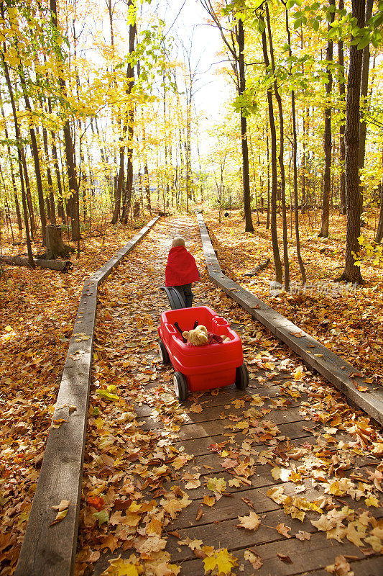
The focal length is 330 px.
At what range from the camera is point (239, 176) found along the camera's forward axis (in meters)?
22.1

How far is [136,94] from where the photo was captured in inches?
384

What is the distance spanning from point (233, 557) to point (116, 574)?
2.29ft

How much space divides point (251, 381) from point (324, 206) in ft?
29.1

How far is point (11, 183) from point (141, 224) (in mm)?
7096

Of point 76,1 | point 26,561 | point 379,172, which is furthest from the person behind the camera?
point 76,1

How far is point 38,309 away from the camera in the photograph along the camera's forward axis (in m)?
6.87

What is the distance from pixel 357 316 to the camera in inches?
204

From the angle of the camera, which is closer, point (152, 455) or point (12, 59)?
point (152, 455)

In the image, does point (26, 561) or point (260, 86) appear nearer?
point (26, 561)

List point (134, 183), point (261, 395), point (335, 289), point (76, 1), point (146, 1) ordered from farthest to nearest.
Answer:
point (134, 183) > point (76, 1) > point (335, 289) > point (146, 1) > point (261, 395)

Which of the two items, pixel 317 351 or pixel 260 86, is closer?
pixel 317 351

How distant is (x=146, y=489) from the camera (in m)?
2.57

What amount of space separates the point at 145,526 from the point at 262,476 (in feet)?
3.09

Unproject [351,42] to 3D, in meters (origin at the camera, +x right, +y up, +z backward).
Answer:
(1.55, 2.37, -3.21)

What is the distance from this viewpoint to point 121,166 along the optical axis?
17.0 metres

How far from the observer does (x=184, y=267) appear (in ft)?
15.8

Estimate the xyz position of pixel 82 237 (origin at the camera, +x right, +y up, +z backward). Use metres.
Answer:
(-4.77, 2.21, -14.50)

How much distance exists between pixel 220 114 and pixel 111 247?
13.6m

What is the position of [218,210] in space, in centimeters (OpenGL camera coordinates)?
(229, 665, -2858)

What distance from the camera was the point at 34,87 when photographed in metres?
6.78

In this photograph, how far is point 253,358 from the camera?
4387 mm

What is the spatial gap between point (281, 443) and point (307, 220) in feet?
49.1
